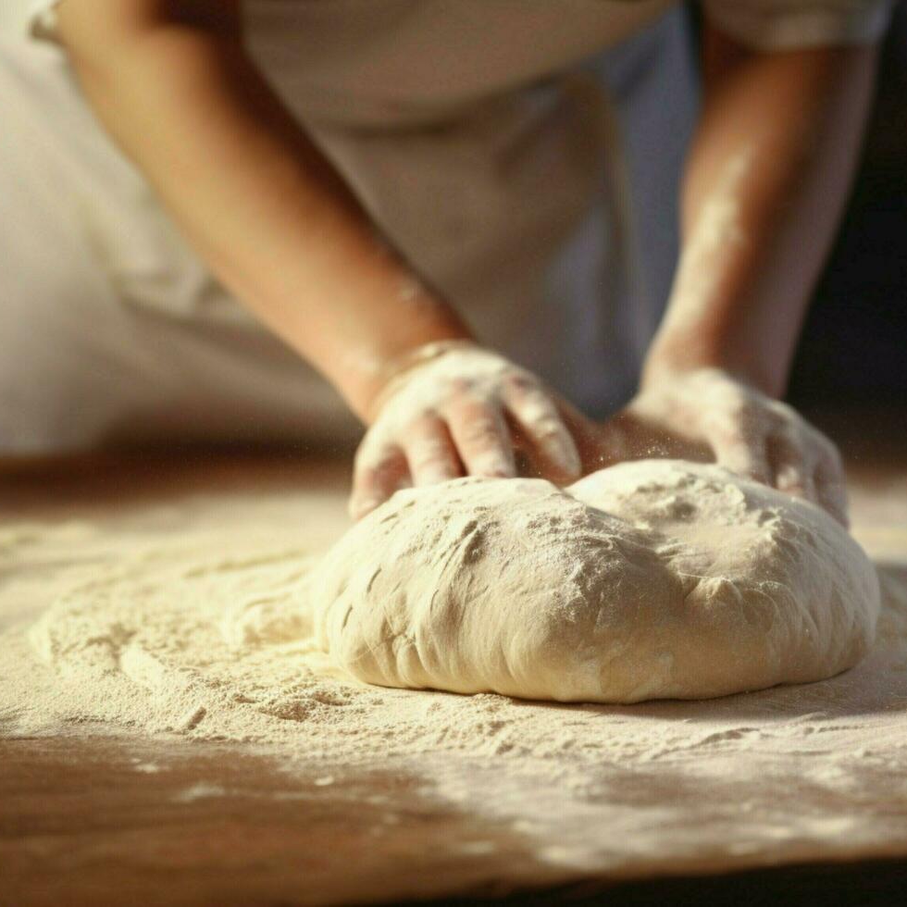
### What's the span of the raw bread dough located at (587, 587) along its longest direction in centimetres? Answer in a sentence.
My estimate is 28.0 centimetres.

### please estimate depth for the raw bread dough located at (587, 587)
[centimetres] Tell me briefly.
Close to 97.0 centimetres.

